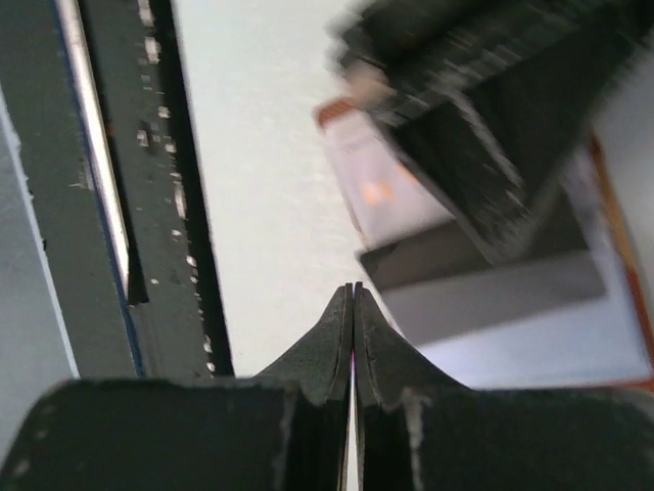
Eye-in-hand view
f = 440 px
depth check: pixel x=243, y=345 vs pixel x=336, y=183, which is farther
pixel x=243, y=345
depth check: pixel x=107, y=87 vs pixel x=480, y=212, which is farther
pixel x=107, y=87
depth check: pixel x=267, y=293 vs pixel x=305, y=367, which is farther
pixel x=267, y=293
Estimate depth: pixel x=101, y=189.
26.6 cm
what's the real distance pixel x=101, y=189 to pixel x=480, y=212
22.0 cm
